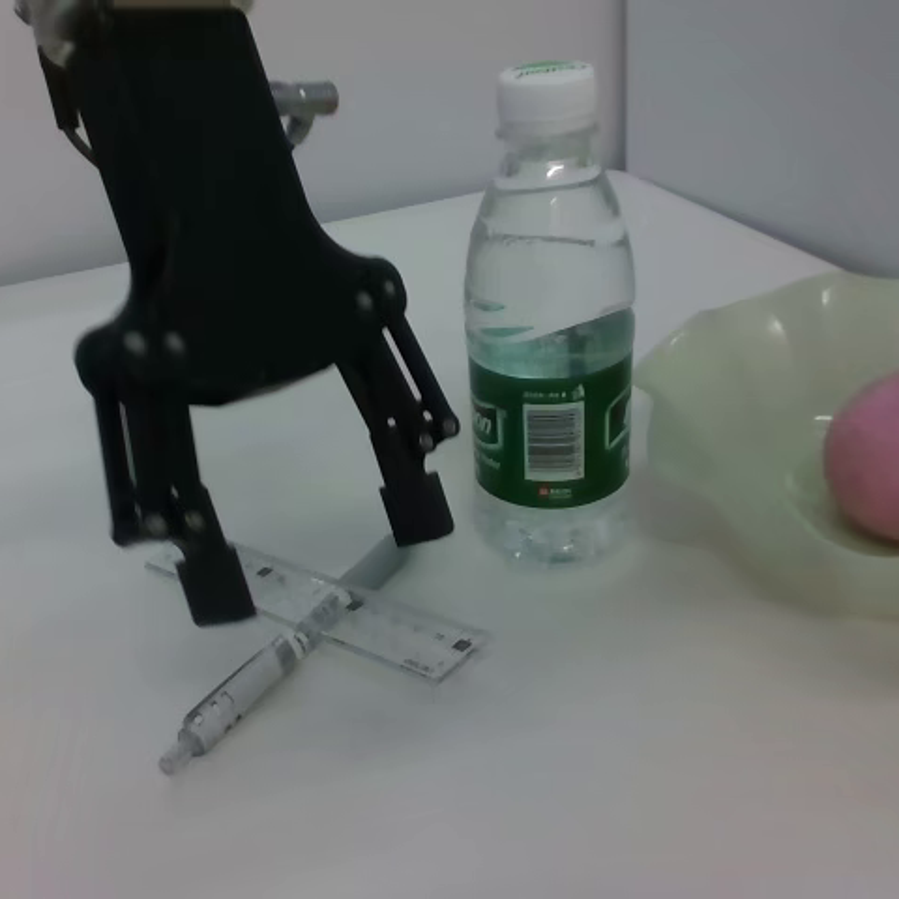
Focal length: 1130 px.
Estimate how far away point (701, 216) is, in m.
0.756
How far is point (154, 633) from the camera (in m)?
0.419
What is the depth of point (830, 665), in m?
0.371
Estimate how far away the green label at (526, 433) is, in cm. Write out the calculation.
Physical size ≈ 5.6 cm
Endpoints: (472, 435), (627, 431)
Size in pixels = √((627 - 472)² + (435 - 431)²) = 155 px
Distance = focal length · physical size / size in pixels = 1130 · 5.6 / 155 = 40.8 cm
